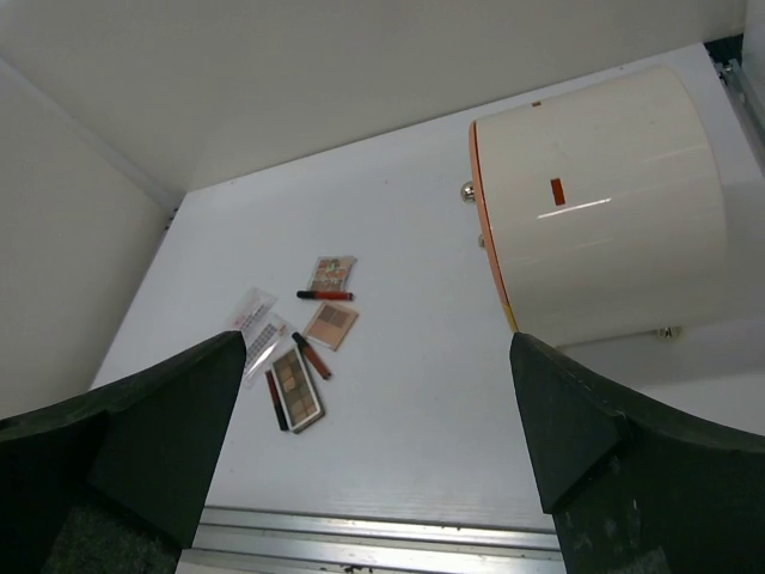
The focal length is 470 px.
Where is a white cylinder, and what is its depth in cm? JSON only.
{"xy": [599, 194], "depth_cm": 35.9}
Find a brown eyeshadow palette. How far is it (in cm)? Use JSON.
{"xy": [299, 395], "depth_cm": 65.9}
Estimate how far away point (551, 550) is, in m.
0.442
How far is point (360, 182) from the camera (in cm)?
88.5
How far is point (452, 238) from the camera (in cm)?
70.9
